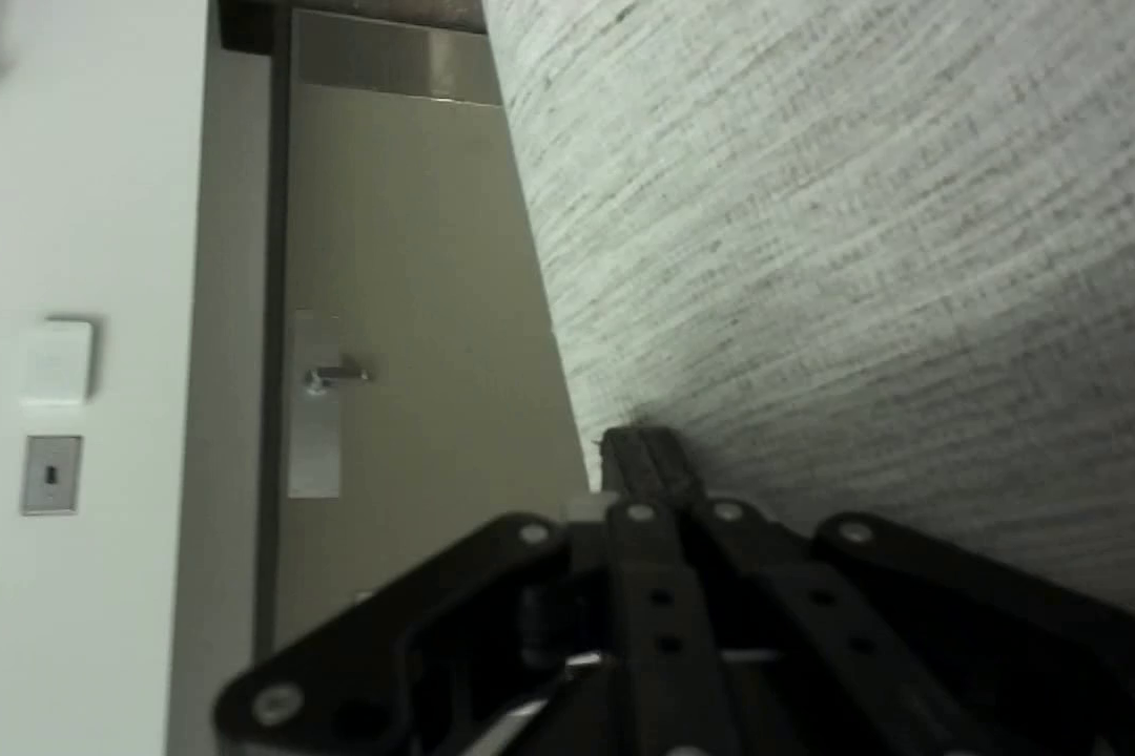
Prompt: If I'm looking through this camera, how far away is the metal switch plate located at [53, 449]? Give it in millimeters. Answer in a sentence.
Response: Along the camera's viewing axis, the metal switch plate located at [53, 449] is 1129 mm out.

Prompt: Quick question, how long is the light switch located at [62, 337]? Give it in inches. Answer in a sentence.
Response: Judging from the image, the light switch located at [62, 337] is about 5.1 in long.

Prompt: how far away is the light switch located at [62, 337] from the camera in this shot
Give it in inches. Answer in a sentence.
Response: The z-distance from the camera to the light switch located at [62, 337] is 46.2 in.

